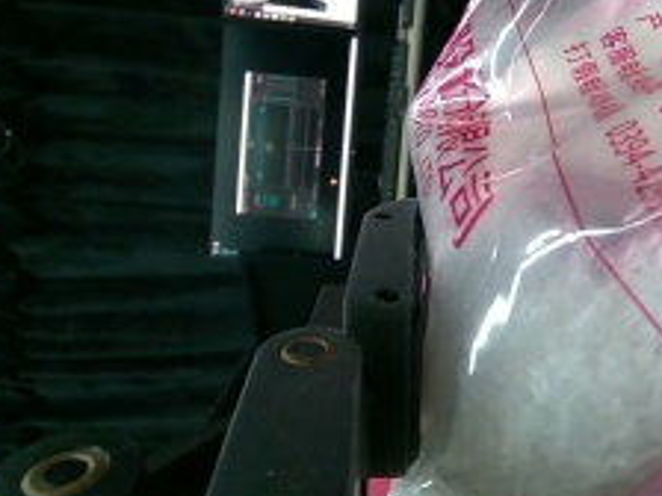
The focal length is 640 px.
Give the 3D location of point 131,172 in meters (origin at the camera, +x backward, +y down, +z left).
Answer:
(-2.290, -0.250, 0.647)

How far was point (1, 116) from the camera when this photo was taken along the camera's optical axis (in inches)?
90.63

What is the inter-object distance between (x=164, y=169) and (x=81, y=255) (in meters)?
0.409

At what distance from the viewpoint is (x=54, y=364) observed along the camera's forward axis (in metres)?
2.407

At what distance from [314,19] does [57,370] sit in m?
1.500

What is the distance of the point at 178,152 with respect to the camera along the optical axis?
89.10 inches

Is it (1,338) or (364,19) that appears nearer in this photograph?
(364,19)

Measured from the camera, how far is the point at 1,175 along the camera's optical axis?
7.643ft

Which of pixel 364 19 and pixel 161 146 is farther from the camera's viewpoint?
pixel 161 146

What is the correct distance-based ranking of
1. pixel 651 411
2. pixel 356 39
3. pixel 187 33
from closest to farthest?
1. pixel 651 411
2. pixel 356 39
3. pixel 187 33

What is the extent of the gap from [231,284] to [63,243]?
57.2cm

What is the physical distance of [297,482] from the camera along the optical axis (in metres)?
0.057

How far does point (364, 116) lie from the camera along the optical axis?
188.6cm

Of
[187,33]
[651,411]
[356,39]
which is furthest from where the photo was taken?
[187,33]

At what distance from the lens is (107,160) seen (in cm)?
229.3

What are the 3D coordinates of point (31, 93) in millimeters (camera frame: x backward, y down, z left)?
(-2287, -504, 954)

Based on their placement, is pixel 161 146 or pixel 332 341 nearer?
pixel 332 341

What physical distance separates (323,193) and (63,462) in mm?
1786

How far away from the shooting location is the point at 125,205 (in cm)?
230.8

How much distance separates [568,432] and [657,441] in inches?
0.41

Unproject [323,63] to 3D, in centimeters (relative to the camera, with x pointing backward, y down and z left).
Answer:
(-181.7, -51.2, 1.2)

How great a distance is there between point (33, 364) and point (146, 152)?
843 mm

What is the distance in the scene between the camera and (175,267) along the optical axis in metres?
2.319
